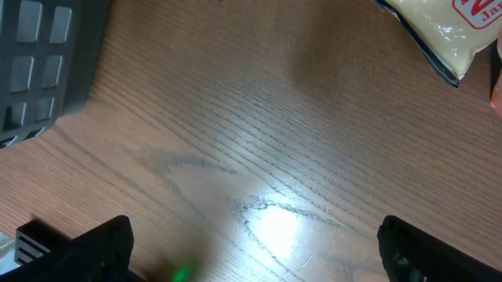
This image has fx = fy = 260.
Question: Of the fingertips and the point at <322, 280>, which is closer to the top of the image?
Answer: The fingertips.

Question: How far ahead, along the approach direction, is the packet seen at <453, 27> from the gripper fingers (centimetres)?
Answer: Approximately 7.4 cm.

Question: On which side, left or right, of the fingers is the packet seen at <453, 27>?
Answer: Right.

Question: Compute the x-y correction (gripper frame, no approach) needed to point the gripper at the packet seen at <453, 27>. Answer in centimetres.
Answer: Right by 10.5 cm; up by 6.8 cm.

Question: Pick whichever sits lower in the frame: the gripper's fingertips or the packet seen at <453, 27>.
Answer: The gripper's fingertips.

